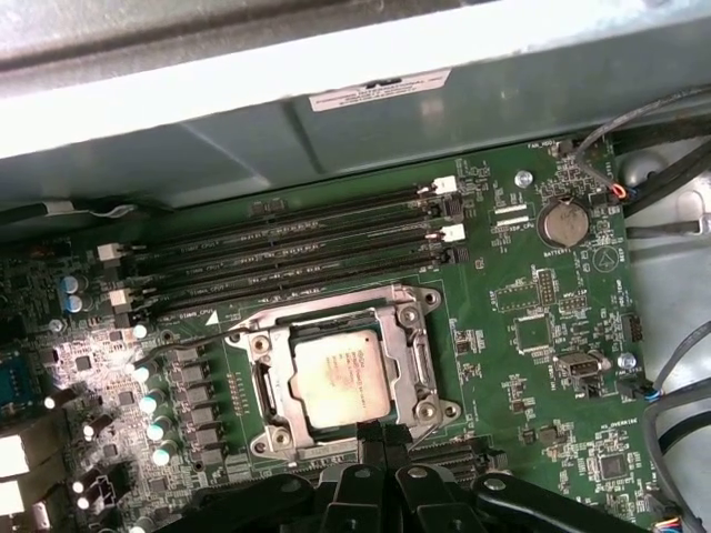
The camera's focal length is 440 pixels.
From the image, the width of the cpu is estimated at 4 centimeters.
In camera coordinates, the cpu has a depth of 20 centimeters.
